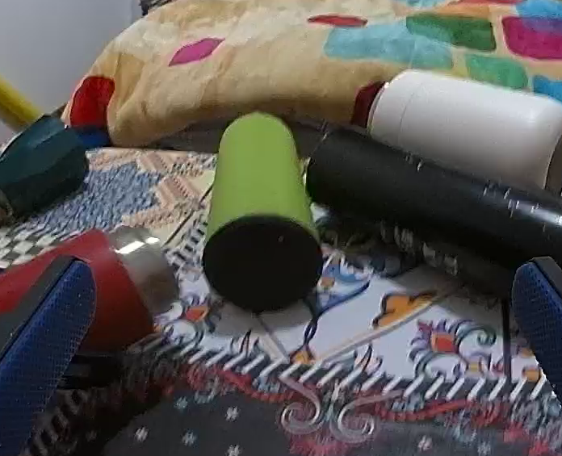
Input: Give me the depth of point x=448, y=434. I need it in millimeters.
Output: About 199 millimeters
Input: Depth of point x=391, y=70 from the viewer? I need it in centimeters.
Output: About 59.7 centimeters
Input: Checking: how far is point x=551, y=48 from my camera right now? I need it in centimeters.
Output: About 64.5 centimeters
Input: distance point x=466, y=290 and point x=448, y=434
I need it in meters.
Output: About 0.098 meters
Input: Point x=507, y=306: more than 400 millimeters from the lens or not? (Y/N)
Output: N
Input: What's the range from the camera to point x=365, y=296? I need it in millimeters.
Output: About 283 millimeters
